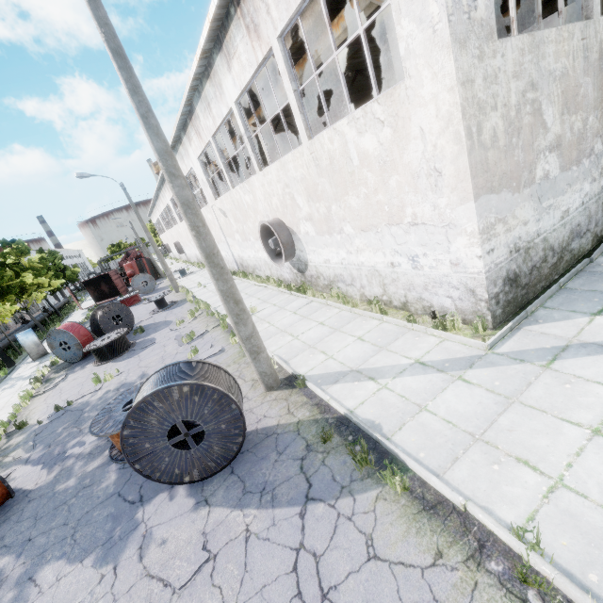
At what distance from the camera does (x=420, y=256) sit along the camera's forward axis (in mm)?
7449

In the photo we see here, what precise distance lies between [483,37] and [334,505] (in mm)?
8031

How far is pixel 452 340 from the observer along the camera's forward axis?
687 cm

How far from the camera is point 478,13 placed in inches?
199

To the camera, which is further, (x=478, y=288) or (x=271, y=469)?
(x=478, y=288)

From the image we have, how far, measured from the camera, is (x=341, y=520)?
164 inches

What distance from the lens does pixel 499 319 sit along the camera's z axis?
6.76 metres

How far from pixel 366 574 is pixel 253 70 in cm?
1245

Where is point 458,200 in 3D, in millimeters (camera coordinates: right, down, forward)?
(3112, -2009, 5980)

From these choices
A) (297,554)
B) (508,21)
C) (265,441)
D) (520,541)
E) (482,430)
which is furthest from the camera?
(508,21)

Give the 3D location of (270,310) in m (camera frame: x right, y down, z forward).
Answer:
(-1.32, 0.39, 13.03)

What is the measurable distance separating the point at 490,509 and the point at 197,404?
4.46 metres

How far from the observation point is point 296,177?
34.3 ft

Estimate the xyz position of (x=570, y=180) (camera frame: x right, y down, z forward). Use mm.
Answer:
(6545, -2946, 7336)

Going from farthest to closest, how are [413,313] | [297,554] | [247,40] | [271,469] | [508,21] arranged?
[508,21]
[247,40]
[413,313]
[271,469]
[297,554]

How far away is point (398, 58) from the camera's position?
8.62 m

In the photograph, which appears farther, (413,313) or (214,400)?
(413,313)

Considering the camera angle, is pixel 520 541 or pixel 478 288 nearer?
pixel 520 541

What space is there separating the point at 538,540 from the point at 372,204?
7.04 m

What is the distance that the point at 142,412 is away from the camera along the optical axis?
5031mm

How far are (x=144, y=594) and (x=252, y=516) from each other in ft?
5.47

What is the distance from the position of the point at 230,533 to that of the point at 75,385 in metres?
12.0

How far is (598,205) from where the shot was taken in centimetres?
827
